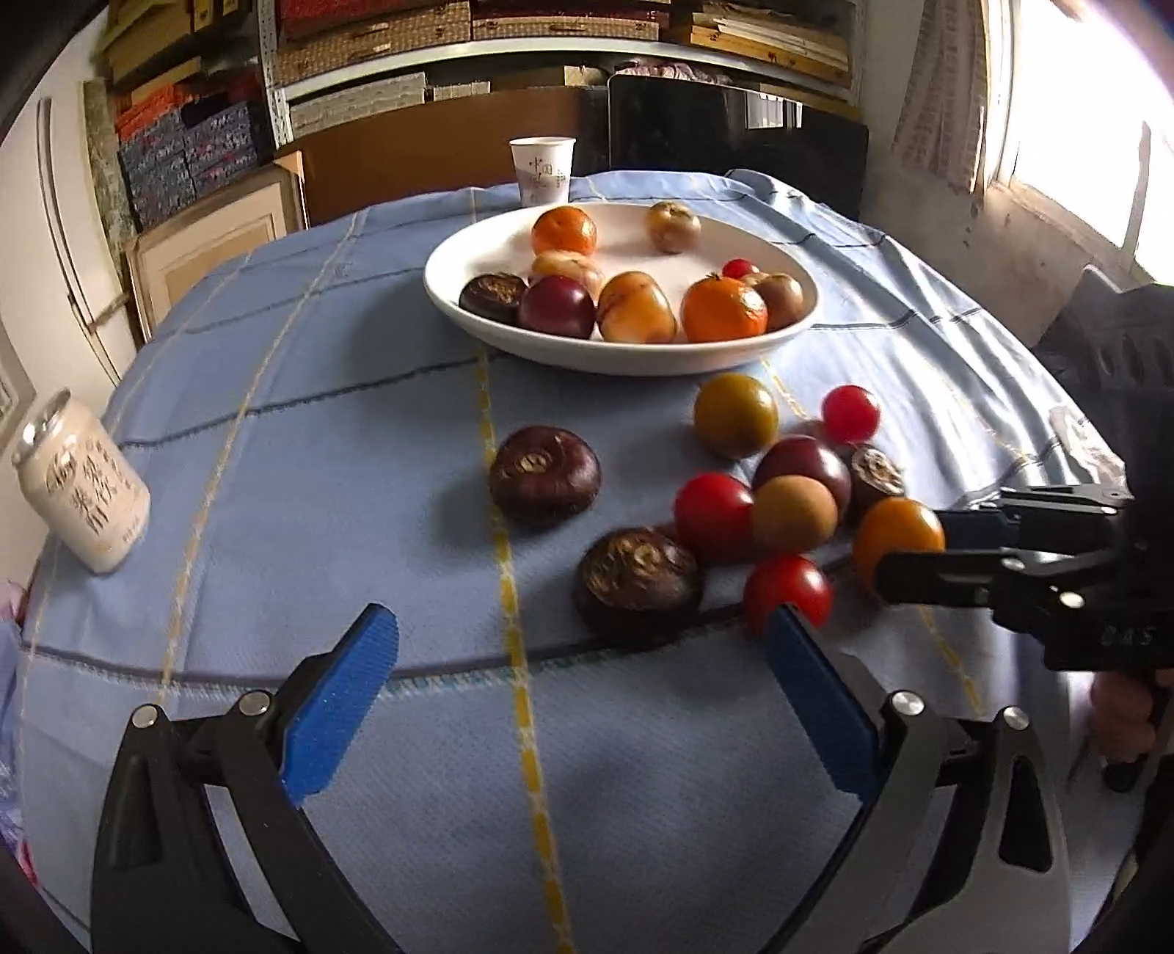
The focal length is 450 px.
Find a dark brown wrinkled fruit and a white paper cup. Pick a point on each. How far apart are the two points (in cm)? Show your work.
Dark brown wrinkled fruit: at (544, 475), depth ≈ 16.3 cm
White paper cup: at (540, 157), depth ≈ 38.7 cm
Offset in the image plane ≈ 34.5 cm
Depth offset = 38.7 − 16.3 = 22.4 cm
Straight-line distance = √(offset in the image plane² + depth offset²) = √(34.5² + 22.4²) = 41.1 cm
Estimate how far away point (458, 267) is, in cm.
27.8
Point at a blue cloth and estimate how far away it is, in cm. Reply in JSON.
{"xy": [303, 419], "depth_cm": 21.4}
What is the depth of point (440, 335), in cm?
26.0
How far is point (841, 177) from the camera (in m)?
1.109
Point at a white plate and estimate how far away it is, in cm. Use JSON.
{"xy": [495, 243], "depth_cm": 31.1}
